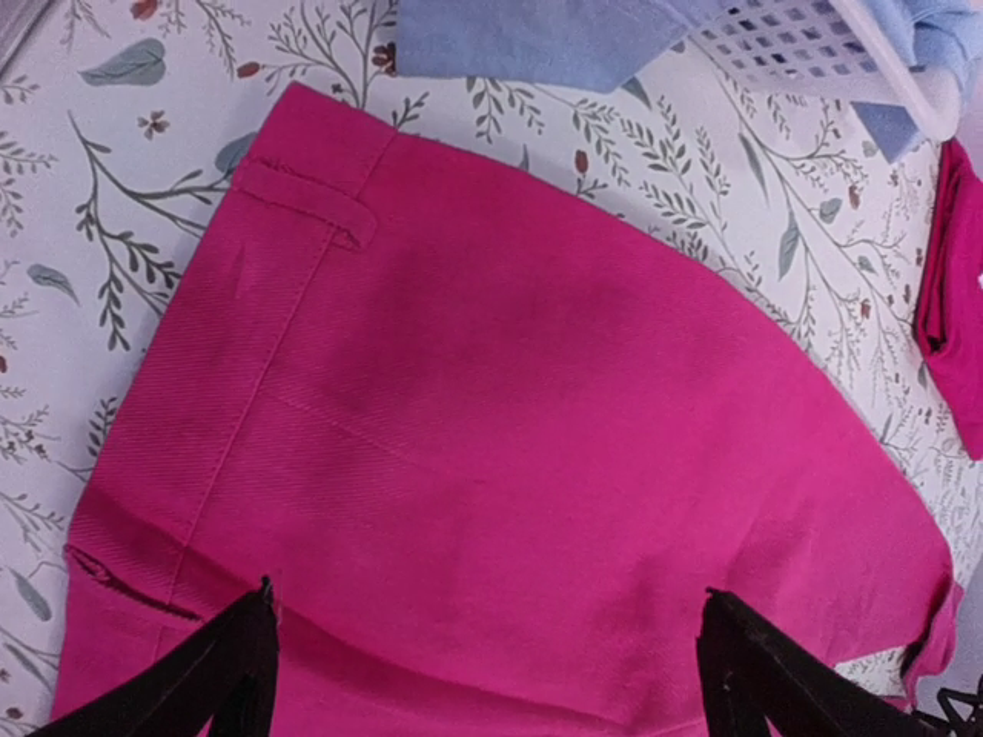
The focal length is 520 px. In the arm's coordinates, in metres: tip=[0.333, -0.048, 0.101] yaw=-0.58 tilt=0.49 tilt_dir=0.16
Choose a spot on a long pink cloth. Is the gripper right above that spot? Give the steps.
Long pink cloth: at (435, 398)
Where the gripper would land: (396, 483)
Gap right in the image ≈ 0.015 m
Gap up in the image ≈ 0.029 m
Image right, in the arm's axes = (cos(yaw), sin(yaw)) = (cos(-0.58), sin(-0.58)) = (0.836, -0.548)
Image up, in the arm's axes = (-sin(yaw), cos(yaw)) = (0.548, 0.836)
Move = gap right × image right + gap up × image up = 0.015 × (0.836, -0.548) + 0.029 × (0.548, 0.836) = (0.028, 0.016) m
Target = tip + move = (0.333, -0.048) + (0.028, 0.016) = (0.361, -0.032) m
Distance to move = √(0.028² + 0.016²) = 0.032 m
Lined up (within 0.02 m)? 0.032 ≥ 0.02, so no
